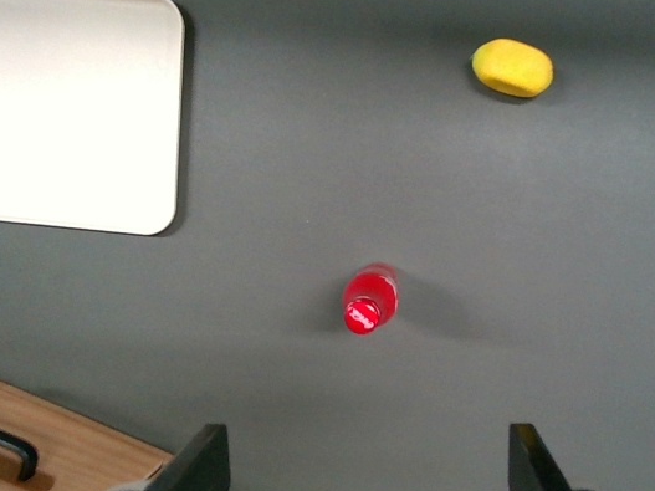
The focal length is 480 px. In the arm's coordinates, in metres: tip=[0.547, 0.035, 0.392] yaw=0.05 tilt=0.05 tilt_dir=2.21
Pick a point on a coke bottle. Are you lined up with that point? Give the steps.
Coke bottle: pixel (369, 300)
Spot straight below the gripper: (393, 296)
Error right in the image ~ -0.018 m
Error up in the image ~ 0.006 m
Image right, in the arm's axes = (cos(yaw), sin(yaw)) = (cos(0.05), sin(0.05)) = (0.999, 0.050)
Image up, in the arm's axes = (-sin(yaw), cos(yaw)) = (-0.050, 0.999)
Move = error right * image right + error up * image up = -0.018 * (0.999, 0.050) + 0.006 * (-0.050, 0.999) = (-0.018, 0.005) m
Goal = tip + move = (0.547, 0.035) + (-0.018, 0.005) = (0.529, 0.040) m
Length of the move = sqrt((-0.018)**2 + 0.005**2) = 0.019 m
Lined up (within 0.02 m)? 0.019 < 0.02, so yes
